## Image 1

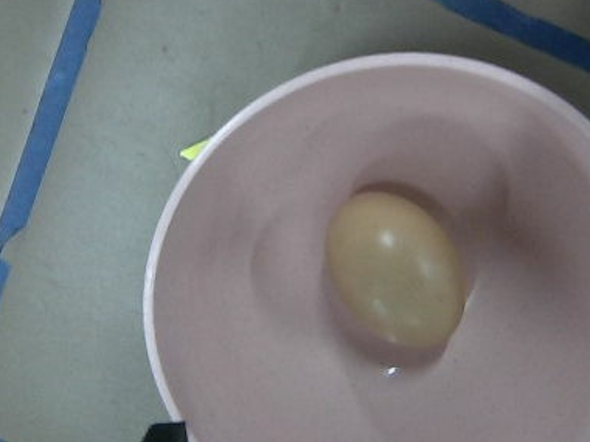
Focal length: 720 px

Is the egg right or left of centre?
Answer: Right
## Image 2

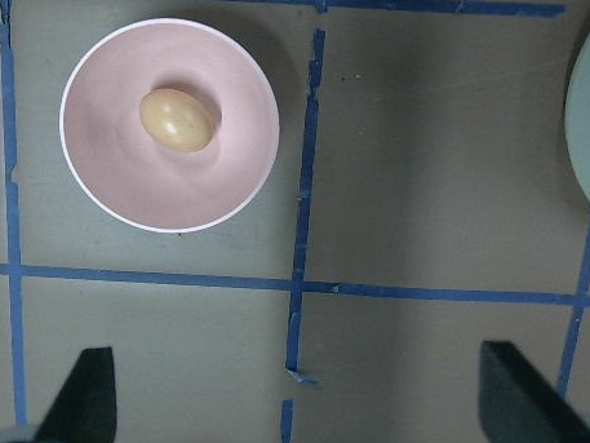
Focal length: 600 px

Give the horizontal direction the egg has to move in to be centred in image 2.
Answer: Right
